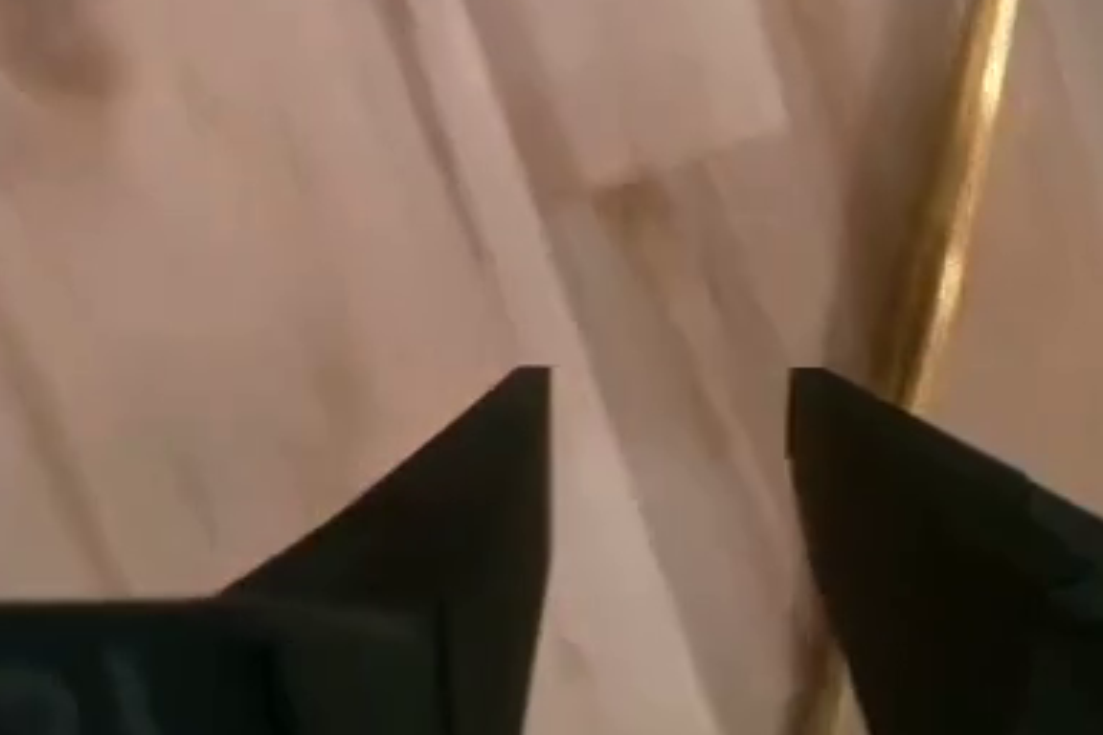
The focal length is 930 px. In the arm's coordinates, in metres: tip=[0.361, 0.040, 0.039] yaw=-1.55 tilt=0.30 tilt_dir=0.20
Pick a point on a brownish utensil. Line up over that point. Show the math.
Brownish utensil: at (957, 156)
Where the gripper would land: (674, 335)
Offset right in the picture ≈ 0.046 m
Offset up in the picture ≈ 0.030 m
Picture right, in the arm's axes = (cos(yaw), sin(yaw)) = (cos(-1.55), sin(-1.55)) = (0.021, -1.000)
Picture up, in the arm's axes = (-sin(yaw), cos(yaw)) = (1.000, 0.021)
Move = offset right × picture right + offset up × picture up = 0.046 × (0.021, -1.000) + 0.030 × (1.000, 0.021) = (0.031, -0.045) m
Goal = tip + move = (0.361, 0.040) + (0.031, -0.045) = (0.392, -0.005) m
Distance to move = √(0.031² + (-0.045)²) = 0.055 m
Lined up to begin with (within 0.02 m)? 0.055 ≥ 0.02, so no
